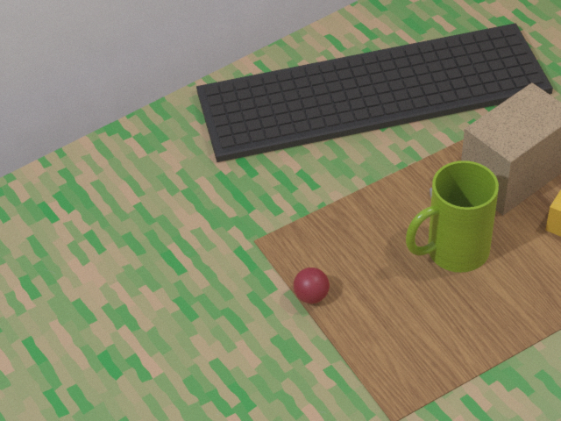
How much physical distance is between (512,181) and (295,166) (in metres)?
0.266

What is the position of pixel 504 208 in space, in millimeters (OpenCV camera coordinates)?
(258, -3, 1378)

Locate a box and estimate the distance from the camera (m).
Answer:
(518,144), 1.335 m

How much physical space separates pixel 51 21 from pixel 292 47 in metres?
0.320

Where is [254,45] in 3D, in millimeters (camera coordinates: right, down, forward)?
(-38, -241, 1745)

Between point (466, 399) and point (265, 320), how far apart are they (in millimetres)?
234

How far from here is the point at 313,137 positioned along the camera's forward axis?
1.472m

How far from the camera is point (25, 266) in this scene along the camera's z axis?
137.5 centimetres

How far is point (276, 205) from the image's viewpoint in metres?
1.417

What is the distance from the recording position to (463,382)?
1.243 meters

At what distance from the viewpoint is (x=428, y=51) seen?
155.6 cm

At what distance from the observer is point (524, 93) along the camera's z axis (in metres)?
1.387

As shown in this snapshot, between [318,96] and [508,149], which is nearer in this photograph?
[508,149]

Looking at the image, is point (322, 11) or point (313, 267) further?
point (322, 11)

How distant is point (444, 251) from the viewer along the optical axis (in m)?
1.318

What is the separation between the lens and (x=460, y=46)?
156.3 cm

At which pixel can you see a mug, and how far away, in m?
(457, 225), 1.278 m

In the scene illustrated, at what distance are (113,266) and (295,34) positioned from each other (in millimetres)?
443

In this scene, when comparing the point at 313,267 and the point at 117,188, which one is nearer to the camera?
the point at 313,267
